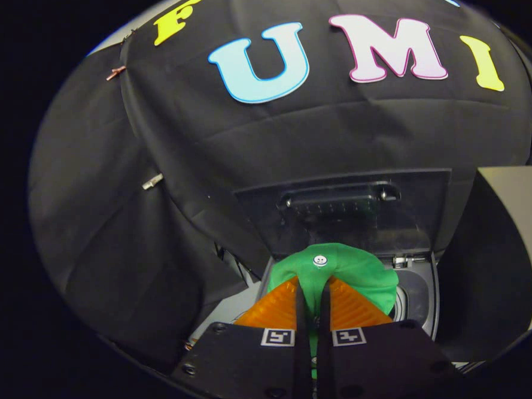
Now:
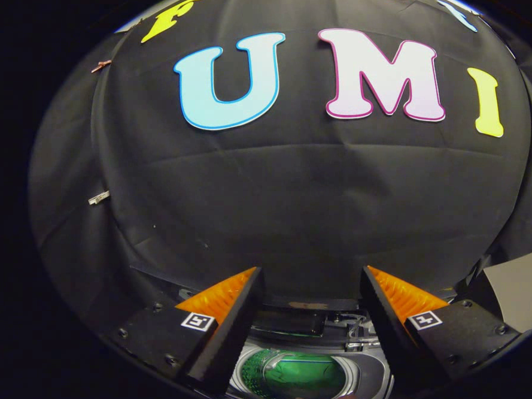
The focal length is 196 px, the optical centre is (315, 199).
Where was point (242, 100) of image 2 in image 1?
[280, 76]
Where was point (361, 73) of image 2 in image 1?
[372, 48]
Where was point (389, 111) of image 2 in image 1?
[400, 73]
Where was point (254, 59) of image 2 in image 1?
[281, 45]
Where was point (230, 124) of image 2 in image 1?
[275, 96]
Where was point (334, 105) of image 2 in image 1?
[356, 73]
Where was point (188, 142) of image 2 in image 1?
[237, 115]
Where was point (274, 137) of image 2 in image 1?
[313, 101]
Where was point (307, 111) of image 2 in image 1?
[335, 79]
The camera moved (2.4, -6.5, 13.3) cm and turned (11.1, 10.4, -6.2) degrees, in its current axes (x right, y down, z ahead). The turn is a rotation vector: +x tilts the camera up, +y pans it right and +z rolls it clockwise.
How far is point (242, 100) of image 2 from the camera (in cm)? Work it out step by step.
Same point in image 1: (280, 76)
Lens distortion: too large to triangulate
Depth by eye ≈ 41.0 cm
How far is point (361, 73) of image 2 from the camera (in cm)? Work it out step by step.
Same point in image 1: (372, 48)
Lens distortion: too large to triangulate
Depth by eye ≈ 38.3 cm
